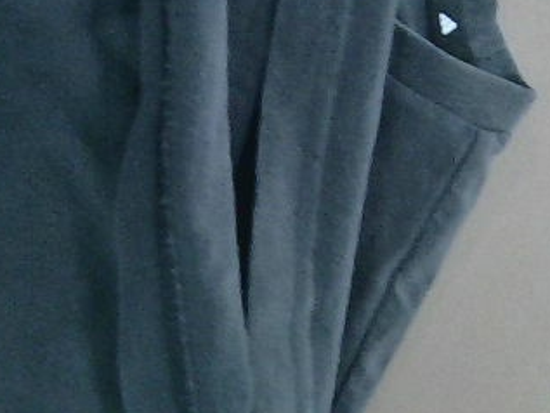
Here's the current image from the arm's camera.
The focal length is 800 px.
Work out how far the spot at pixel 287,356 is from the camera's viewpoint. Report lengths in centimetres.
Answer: I'd estimate 21.2 centimetres.
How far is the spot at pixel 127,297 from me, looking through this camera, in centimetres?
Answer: I'd say 20.4 centimetres.
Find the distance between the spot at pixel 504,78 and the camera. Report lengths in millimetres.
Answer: The spot at pixel 504,78 sits about 252 millimetres away.
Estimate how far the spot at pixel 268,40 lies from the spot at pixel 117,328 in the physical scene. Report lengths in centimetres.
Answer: It comes to 8.7 centimetres.
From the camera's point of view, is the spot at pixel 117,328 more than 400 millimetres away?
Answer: no
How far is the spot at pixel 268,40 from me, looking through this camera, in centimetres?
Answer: 22.0 centimetres.
